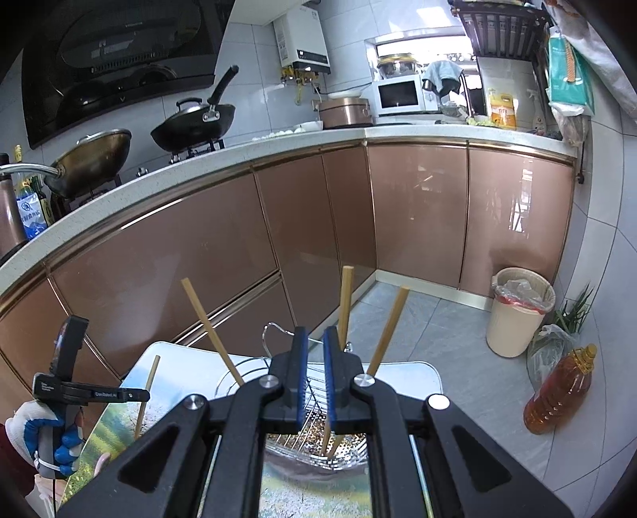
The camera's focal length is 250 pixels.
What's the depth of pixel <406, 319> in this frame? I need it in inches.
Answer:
40.9 in
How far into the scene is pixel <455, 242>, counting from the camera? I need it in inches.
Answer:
35.8 in
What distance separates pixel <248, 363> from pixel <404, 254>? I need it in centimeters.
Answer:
93.5 cm
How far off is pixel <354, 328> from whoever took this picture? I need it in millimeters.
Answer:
1060 mm
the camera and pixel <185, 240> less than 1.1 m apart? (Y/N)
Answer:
Y
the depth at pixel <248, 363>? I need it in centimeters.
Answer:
39.5 cm
